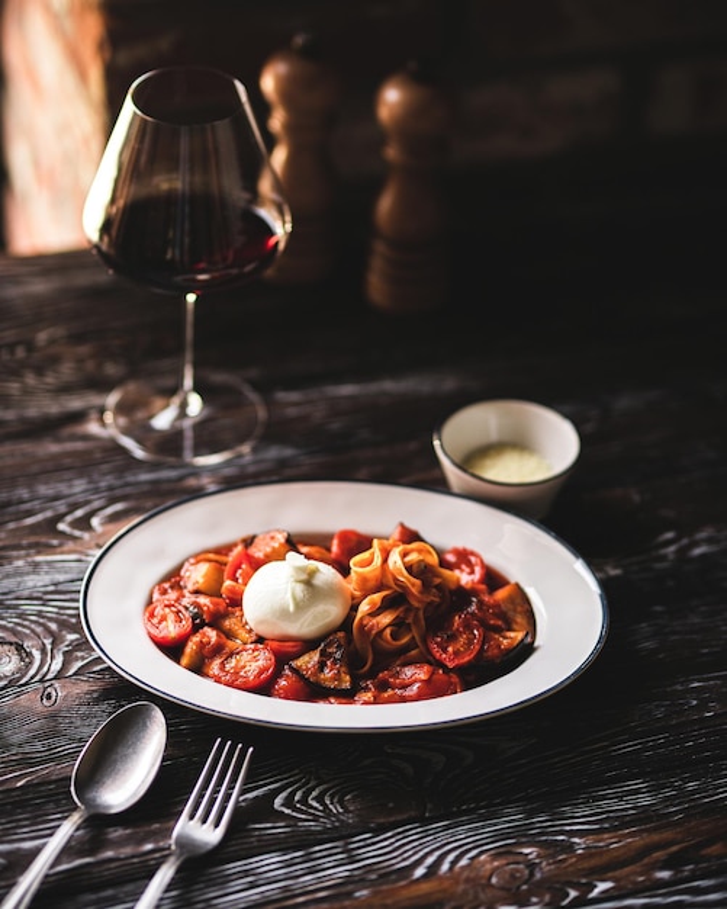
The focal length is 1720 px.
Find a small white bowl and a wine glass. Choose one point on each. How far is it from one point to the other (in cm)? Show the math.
Small white bowl: at (518, 458), depth: about 102.4 cm
Wine glass: at (187, 249), depth: about 97.2 cm
Offset across the image: about 22.5 cm
Depth offset = 102.4 - 97.2 = 5.2 cm
Distance = sqrt(offset across the image^2 + depth offset^2) = sqrt(22.5^2 + 5.2^2) = 23.1 cm
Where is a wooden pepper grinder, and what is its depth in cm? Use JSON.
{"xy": [409, 196], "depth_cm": 116.4}
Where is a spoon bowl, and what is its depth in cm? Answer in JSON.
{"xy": [119, 760], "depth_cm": 84.2}
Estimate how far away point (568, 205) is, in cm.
135.4
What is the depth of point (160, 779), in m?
0.846
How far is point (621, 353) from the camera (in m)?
1.175
